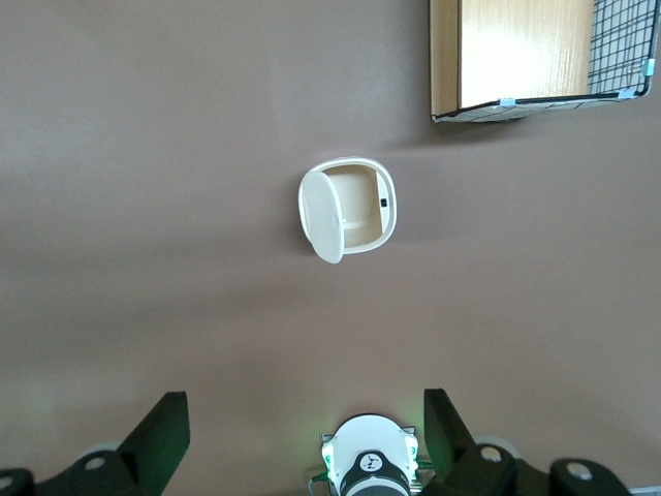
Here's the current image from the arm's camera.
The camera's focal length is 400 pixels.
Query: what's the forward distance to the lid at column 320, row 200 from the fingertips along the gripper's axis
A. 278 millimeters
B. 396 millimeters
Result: B.
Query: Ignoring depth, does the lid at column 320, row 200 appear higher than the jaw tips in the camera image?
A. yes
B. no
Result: A.
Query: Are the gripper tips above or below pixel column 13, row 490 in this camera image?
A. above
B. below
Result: A.
